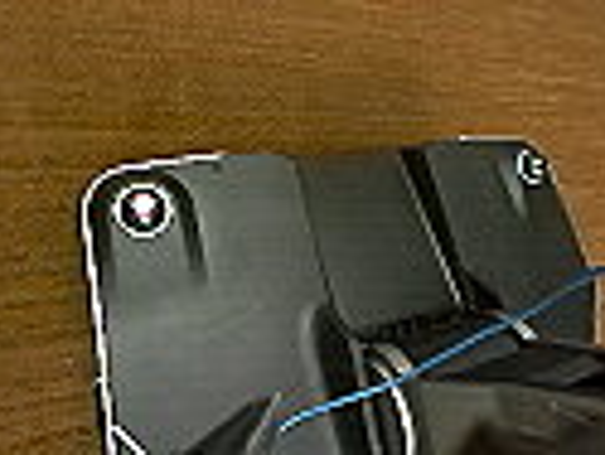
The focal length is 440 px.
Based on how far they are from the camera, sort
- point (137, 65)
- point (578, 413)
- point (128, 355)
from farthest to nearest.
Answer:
point (137, 65) → point (128, 355) → point (578, 413)

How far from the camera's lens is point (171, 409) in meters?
0.420

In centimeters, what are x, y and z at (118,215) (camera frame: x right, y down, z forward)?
(-17.7, -1.2, 44.6)

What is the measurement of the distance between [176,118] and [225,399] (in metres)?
0.393

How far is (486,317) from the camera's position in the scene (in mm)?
493

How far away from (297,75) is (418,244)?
36.1 centimetres

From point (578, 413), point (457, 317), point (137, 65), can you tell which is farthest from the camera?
point (137, 65)

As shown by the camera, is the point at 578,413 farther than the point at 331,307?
No

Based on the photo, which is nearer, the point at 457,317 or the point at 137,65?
the point at 457,317

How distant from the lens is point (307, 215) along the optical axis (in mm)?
508

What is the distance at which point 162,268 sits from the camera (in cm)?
44.9

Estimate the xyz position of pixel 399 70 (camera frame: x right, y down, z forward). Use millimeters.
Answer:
(173, -281, 773)

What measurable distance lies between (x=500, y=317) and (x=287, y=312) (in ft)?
0.787

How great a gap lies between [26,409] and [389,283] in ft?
1.456

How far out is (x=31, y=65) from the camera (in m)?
0.663

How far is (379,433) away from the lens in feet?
1.341

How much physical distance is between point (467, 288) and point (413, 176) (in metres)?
0.171

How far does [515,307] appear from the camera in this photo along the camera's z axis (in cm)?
55.7

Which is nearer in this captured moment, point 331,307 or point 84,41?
point 331,307

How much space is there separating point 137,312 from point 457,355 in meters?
0.304

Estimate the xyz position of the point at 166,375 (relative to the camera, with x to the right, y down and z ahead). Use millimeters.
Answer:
(-126, 139, 427)

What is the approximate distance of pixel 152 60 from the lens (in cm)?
71.8

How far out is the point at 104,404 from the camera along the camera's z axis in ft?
1.338
